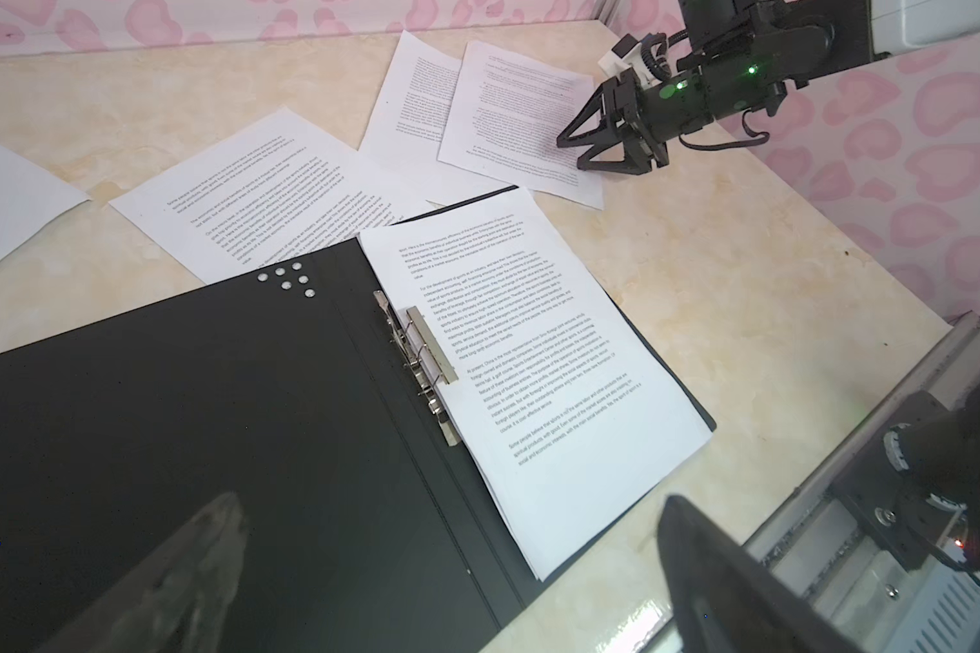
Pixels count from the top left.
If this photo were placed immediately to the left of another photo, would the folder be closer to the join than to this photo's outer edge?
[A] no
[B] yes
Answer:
A
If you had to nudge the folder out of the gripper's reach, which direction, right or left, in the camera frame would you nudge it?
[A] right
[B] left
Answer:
B
